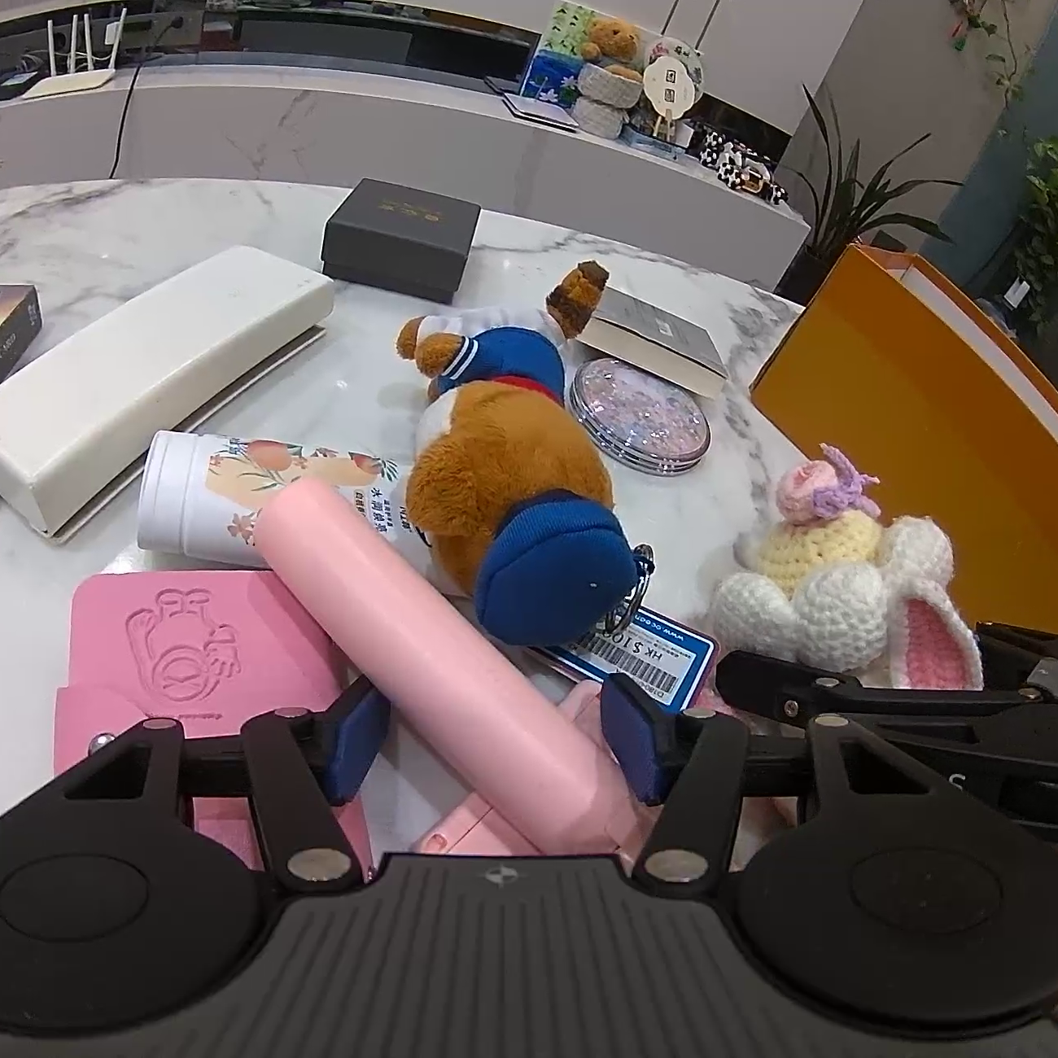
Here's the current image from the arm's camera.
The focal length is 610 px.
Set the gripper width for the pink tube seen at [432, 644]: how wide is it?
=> 1.0 in
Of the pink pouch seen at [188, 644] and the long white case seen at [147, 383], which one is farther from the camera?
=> the long white case
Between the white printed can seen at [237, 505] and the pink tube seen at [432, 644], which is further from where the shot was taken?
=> the white printed can
